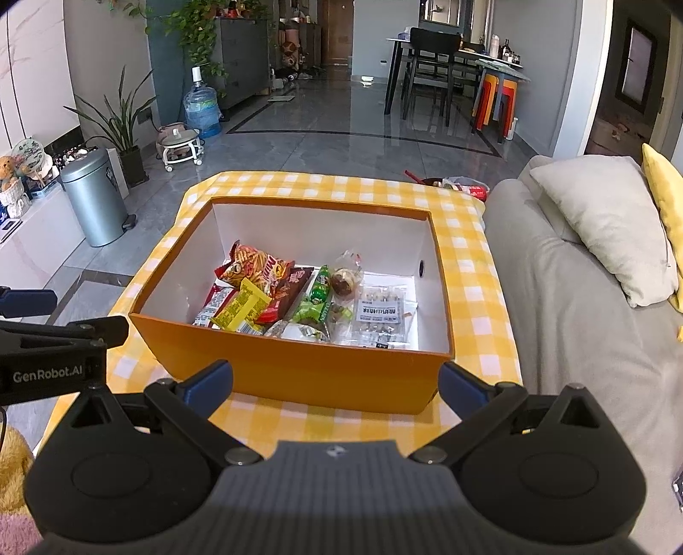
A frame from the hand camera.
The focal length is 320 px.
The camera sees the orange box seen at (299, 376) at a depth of 27.7 cm.
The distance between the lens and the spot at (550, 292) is 52.6 cm.
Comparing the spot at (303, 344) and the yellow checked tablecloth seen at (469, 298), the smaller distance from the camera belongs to the spot at (303, 344).
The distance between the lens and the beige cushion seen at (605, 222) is 47.1 cm.
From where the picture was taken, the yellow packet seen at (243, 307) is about 36.1 cm away.
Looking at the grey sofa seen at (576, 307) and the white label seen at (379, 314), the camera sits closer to the white label.
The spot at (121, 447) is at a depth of 5.0 cm.
